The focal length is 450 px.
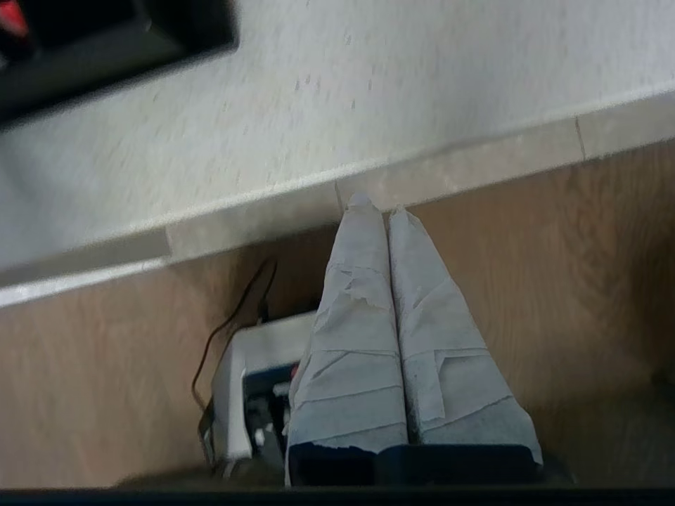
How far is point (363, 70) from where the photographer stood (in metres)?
0.307

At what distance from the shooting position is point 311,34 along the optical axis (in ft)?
1.015

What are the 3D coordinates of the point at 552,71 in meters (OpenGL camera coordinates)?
(0.138, 0.117, -0.287)

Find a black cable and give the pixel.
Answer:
(221, 327)

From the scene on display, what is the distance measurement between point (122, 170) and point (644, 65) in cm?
36.6

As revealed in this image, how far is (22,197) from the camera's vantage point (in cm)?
36.0

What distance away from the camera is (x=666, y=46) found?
0.902 feet

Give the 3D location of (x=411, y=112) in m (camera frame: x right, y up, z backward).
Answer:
(0.050, 0.095, -0.305)

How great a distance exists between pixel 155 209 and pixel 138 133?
0.057 m

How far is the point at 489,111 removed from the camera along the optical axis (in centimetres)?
29.7

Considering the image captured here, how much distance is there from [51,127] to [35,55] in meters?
0.064

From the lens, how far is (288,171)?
32.4 cm

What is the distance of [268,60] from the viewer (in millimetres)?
317

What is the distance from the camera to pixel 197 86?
1.073ft

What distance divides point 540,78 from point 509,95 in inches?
0.85
